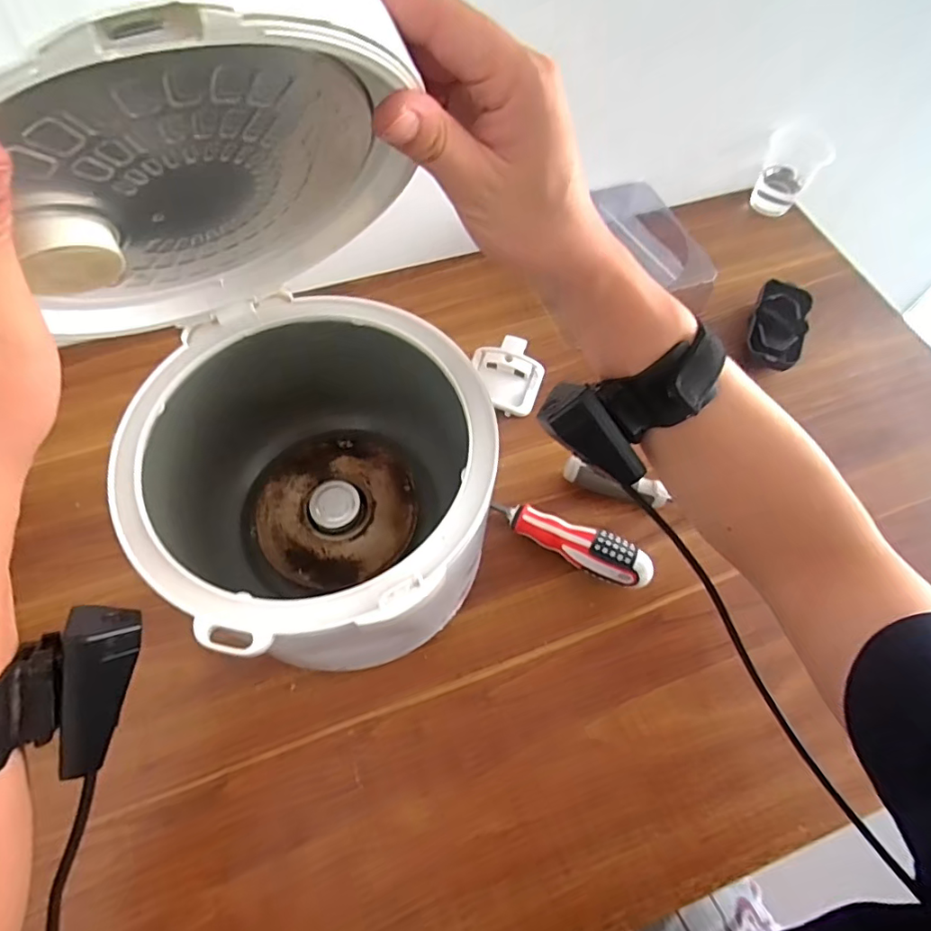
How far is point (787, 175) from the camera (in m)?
0.645
